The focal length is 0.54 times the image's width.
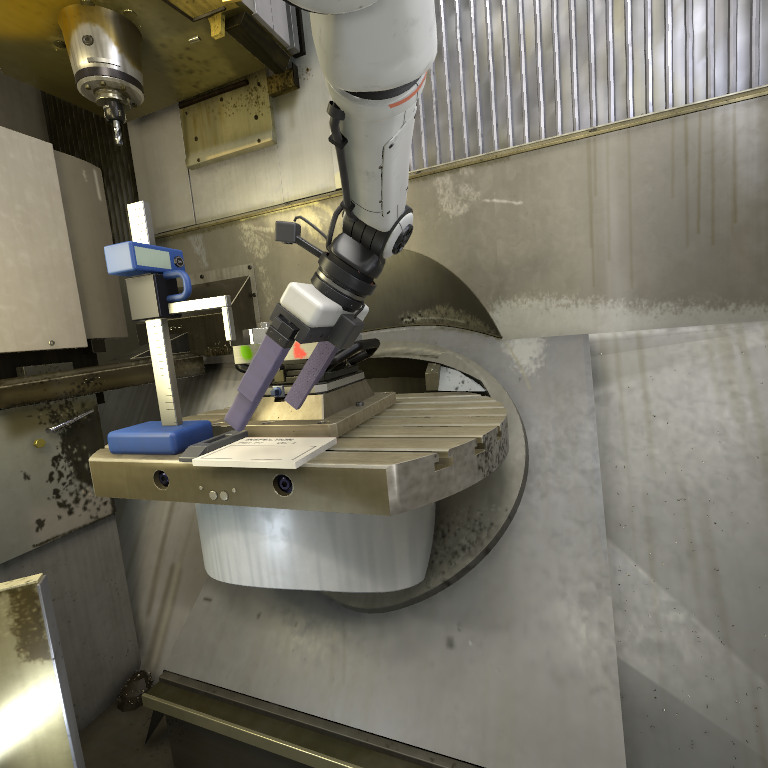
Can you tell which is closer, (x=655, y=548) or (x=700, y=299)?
(x=655, y=548)

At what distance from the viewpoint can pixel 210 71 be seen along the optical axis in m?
1.049

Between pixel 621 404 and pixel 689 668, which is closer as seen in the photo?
pixel 689 668

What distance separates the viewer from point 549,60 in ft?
2.886

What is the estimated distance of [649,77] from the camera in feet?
2.676

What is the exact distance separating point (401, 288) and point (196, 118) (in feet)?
2.476

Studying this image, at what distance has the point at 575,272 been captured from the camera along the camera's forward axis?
34.32 inches

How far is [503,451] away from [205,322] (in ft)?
2.763

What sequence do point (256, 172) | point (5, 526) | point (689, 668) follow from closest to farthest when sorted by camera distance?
point (689, 668) < point (5, 526) < point (256, 172)

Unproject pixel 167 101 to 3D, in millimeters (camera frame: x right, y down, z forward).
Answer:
(-584, -762, 1158)

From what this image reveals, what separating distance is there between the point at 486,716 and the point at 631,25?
1197 mm

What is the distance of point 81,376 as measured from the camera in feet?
2.820

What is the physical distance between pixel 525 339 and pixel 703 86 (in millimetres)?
553

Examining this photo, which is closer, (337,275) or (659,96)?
(337,275)

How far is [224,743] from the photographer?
0.704m

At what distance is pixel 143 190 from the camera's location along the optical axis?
1.311m

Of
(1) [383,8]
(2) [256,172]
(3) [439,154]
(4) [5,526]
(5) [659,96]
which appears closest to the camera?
(1) [383,8]

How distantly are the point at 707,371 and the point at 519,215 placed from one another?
462mm

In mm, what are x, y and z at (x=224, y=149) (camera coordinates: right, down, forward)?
(-426, -627, 1147)

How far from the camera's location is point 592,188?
83.9 cm

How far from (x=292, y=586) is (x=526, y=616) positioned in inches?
13.31

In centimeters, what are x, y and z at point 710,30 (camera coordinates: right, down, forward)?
(58.8, -63.7, 77.3)

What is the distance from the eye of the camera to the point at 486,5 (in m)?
0.901
